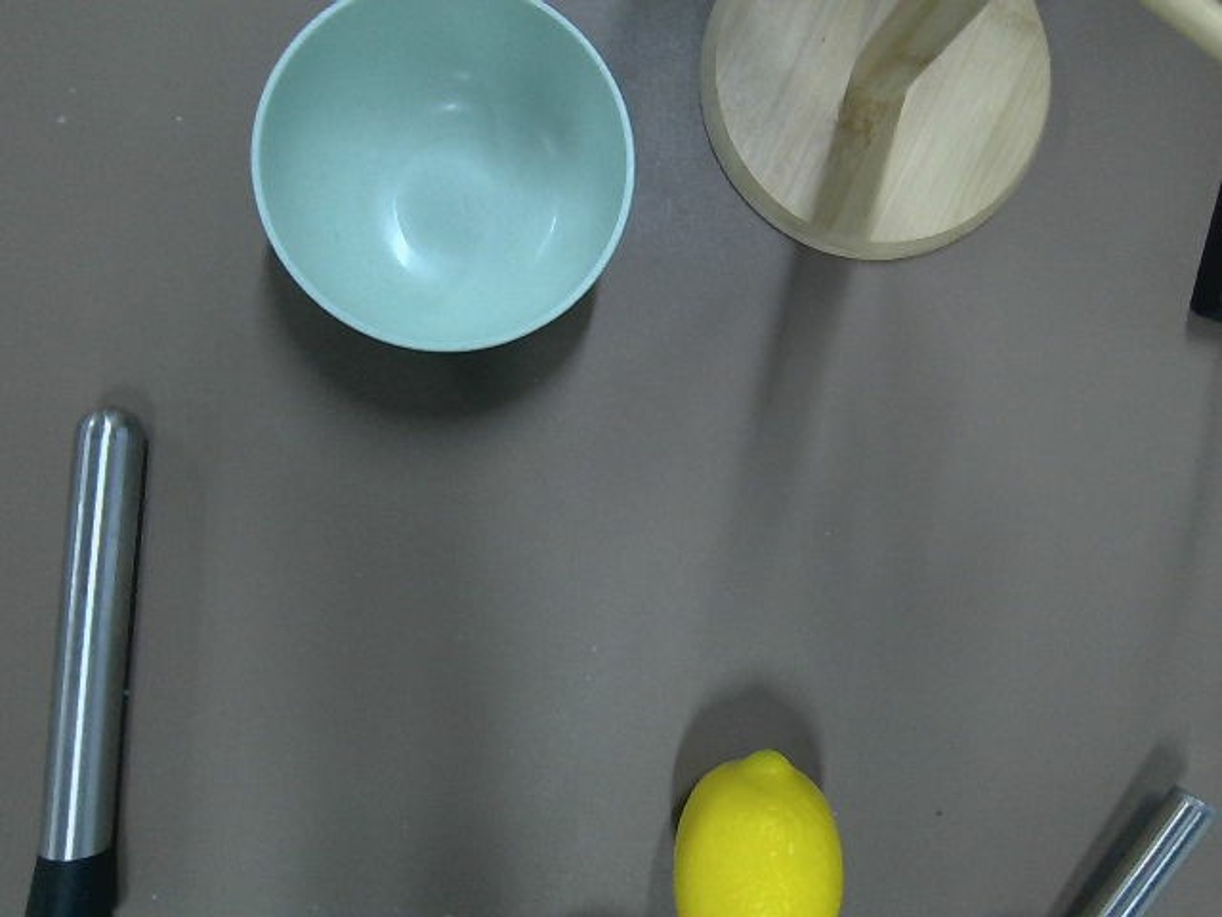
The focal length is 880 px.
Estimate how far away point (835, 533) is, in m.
0.378
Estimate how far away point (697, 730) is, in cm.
37.4
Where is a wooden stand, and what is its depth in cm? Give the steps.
Position in the image: (875, 125)
Edge pixels: (709, 129), (1041, 129)
Apparent span = 1041 - 709 = 332 px
Actual span ~ 14.1 cm
Distance = focal length * actual span / apparent span = 880 * 14.1 / 332 = 37.4 cm
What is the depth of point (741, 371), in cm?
37.6
